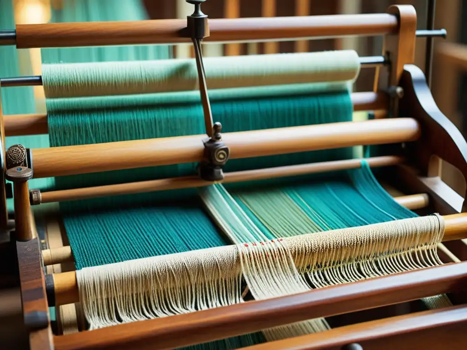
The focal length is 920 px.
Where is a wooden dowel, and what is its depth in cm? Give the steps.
Position in the image: (233, 140)
Opposite edges: (34, 162), (418, 126)
Span in the image = sqrt((418 - 34)^2 + (162 - 126)^2) = 386 px
Real span: about 74.5 cm
Depth = focal length * real span / span in the image = 920 * 74.5 / 386 = 177.6 cm
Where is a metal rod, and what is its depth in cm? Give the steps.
Position in the image: (203, 87)
Opposite edges: (195, 38), (210, 136)
Span in the image = sqrt((210 - 195)^2 + (136 - 38)^2) = 99 px
Real span: about 19.3 cm
Depth = focal length * real span / span in the image = 920 * 19.3 / 99 = 179.4 cm
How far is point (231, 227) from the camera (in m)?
1.714
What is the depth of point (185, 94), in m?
1.875
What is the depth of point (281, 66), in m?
1.901
